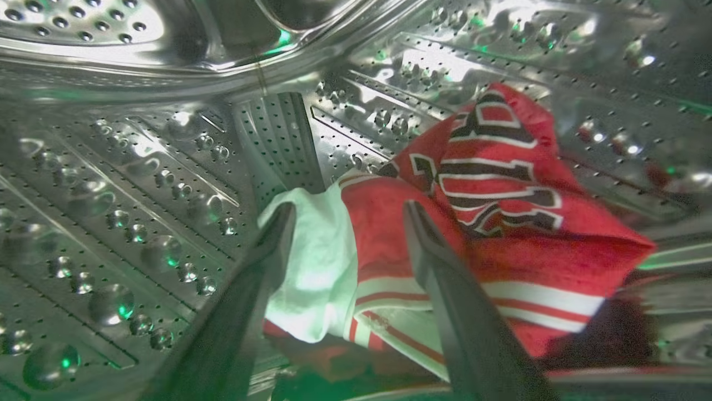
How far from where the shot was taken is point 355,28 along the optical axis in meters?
0.268

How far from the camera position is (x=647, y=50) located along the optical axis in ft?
0.628

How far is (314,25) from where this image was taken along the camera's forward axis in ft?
0.874

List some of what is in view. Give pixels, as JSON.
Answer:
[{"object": "washing machine", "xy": [139, 166]}, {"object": "drum", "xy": [415, 93]}]

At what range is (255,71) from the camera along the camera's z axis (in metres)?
0.275

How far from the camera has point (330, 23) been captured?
265 mm

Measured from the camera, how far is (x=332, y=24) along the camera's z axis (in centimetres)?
26.6
